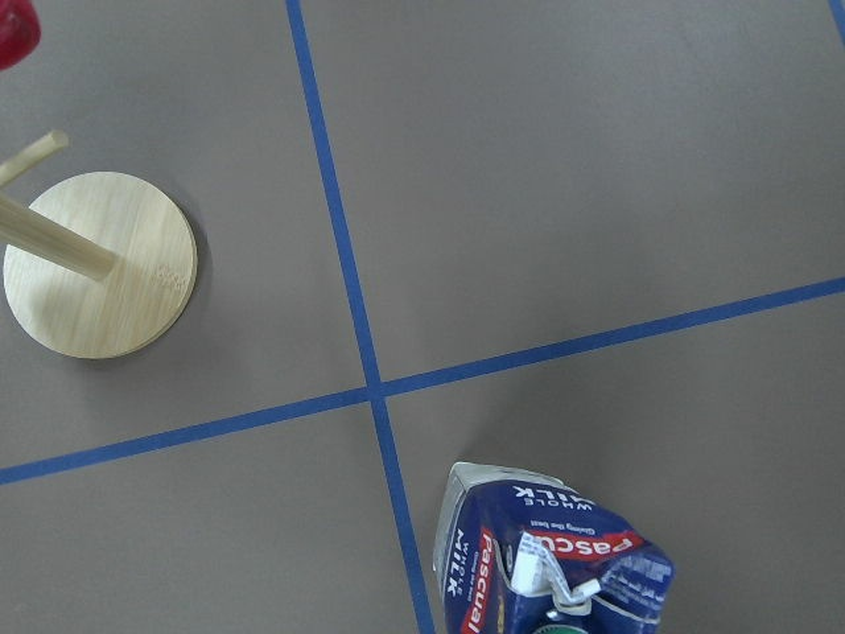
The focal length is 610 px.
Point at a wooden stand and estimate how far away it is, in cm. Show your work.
Pixel: (98, 264)
Opposite edges: (93, 174), (107, 357)
Size in the image = sqrt((107 - 93)^2 + (357 - 174)^2) = 184 px
Physical size ≈ 12.7 cm
Distance from the camera = focal length * physical size / size in the image = 610 * 12.7 / 184 = 42.1 cm
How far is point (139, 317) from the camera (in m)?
0.41
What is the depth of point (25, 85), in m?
0.44
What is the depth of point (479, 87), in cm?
44.8
